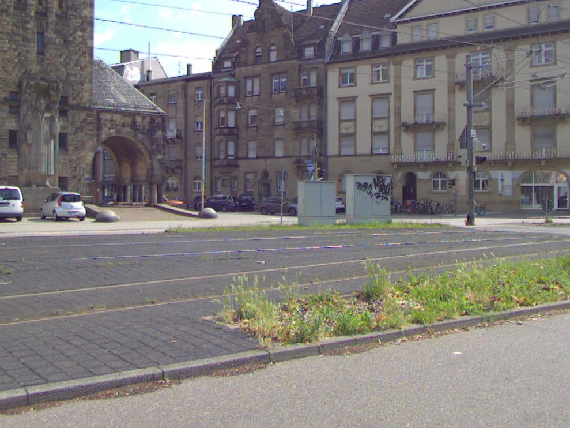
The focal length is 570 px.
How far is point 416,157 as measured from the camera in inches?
2265

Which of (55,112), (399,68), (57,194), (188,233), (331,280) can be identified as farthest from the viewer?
(399,68)

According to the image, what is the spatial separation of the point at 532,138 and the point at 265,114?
2705 cm

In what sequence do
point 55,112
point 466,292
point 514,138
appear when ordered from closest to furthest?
1. point 466,292
2. point 55,112
3. point 514,138

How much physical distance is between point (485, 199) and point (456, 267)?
1930 inches

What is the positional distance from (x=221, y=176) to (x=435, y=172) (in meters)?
24.7

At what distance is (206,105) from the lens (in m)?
69.1

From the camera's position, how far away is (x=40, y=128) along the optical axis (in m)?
33.1

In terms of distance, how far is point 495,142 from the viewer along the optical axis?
5527cm

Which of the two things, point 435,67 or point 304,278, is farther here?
point 435,67

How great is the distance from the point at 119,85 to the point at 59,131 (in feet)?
17.1

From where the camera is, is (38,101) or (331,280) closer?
(331,280)

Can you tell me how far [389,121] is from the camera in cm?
5943

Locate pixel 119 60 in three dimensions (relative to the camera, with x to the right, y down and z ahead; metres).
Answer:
(-23.22, -20.63, 76.00)

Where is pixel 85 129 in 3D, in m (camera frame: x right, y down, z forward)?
(-13.11, -5.31, 35.56)

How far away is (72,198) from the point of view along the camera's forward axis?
97.6 feet

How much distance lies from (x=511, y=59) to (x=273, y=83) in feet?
84.3

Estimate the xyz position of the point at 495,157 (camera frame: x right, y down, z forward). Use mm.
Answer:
(19003, -5122, 55297)

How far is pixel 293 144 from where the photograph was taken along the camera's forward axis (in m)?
64.1

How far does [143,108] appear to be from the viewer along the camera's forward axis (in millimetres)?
37937

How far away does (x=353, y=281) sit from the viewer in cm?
823

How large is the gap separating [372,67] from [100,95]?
32817mm

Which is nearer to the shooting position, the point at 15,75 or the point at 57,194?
the point at 57,194
